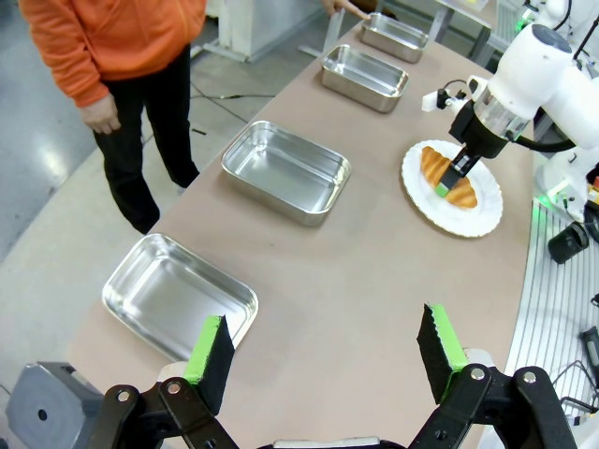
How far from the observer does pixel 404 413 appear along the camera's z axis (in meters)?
0.411

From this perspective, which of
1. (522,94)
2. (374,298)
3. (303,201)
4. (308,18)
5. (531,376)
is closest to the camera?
(531,376)

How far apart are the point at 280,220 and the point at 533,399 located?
46.9 centimetres

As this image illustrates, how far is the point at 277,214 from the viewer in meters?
0.534

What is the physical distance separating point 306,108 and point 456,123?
306mm

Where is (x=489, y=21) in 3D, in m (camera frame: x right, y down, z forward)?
(0.954, -1.045, 1.278)

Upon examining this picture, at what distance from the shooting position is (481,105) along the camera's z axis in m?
0.425

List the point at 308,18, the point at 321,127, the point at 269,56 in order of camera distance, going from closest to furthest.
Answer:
the point at 321,127 < the point at 269,56 < the point at 308,18

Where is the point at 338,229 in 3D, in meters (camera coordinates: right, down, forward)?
(0.062, 0.000, 0.536)

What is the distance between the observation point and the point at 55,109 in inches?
65.05

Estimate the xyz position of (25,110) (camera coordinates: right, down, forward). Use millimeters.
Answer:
(-1663, -722, 1485)

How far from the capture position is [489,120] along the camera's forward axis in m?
0.421

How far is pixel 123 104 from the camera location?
0.793 m

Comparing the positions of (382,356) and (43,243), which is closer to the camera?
(382,356)

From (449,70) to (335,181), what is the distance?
597 millimetres

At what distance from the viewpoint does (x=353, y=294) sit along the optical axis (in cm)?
48.9

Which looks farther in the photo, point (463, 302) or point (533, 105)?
point (463, 302)

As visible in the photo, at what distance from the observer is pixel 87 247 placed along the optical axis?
4.617 ft

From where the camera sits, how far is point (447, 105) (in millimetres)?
505

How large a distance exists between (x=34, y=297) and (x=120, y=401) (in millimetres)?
1696

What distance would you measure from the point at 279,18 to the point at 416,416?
2.515m

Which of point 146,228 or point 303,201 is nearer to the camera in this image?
point 303,201

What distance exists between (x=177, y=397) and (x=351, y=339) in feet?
1.285
